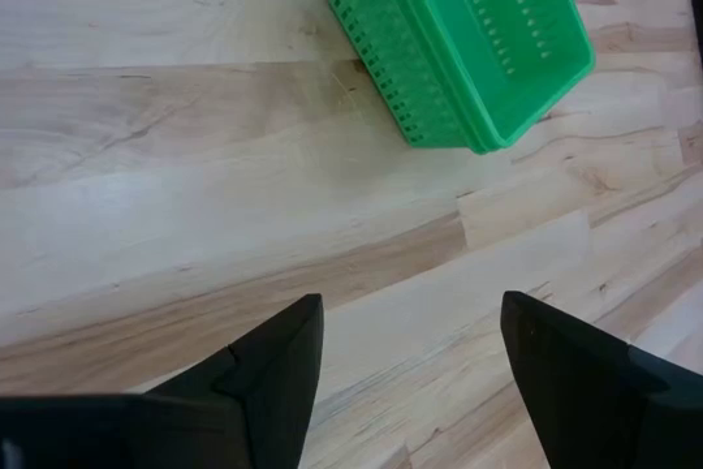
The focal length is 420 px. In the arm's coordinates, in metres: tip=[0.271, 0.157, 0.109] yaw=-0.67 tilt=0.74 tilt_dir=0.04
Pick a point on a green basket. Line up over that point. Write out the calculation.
Green basket: at (501, 63)
Going straight down, the gripper lands at: (258, 300)
Error right in the image ~ 0.150 m
Error up in the image ~ 0.155 m
Image right, in the arm's axes = (cos(yaw), sin(yaw)) = (cos(-0.67), sin(-0.67)) = (0.784, -0.621)
Image up, in the arm's axes = (-sin(yaw), cos(yaw)) = (0.621, 0.784)
Move = error right * image right + error up * image up = 0.150 * (0.784, -0.621) + 0.155 * (0.621, 0.784) = (0.214, 0.028) m
New position = tip + move = (0.271, 0.157) + (0.214, 0.028) = (0.485, 0.185) m
Distance to move = sqrt(0.214**2 + 0.028**2) = 0.216 m
Lined up to begin with (within 0.02 m)? 0.216 >= 0.02, so no
